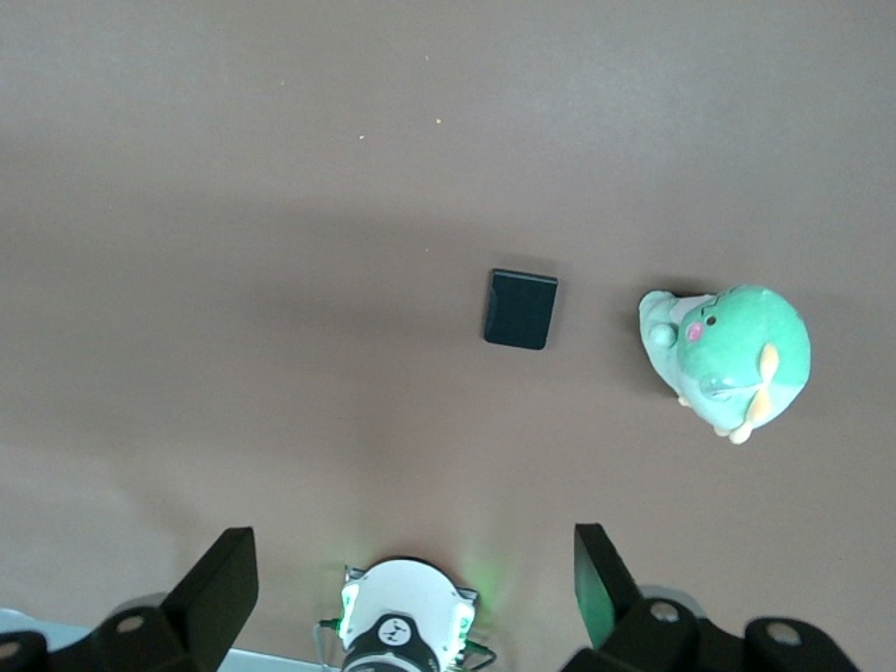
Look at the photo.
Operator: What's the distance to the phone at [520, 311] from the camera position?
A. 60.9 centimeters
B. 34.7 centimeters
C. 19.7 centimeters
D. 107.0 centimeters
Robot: A.
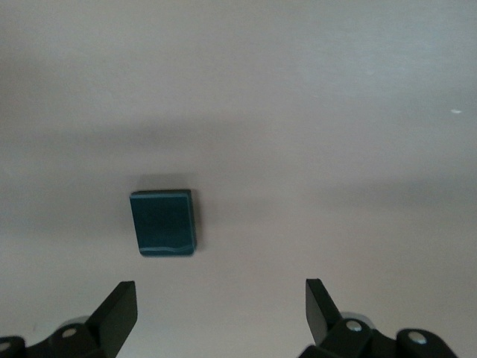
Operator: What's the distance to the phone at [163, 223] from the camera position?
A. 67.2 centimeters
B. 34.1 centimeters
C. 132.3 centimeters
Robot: B.
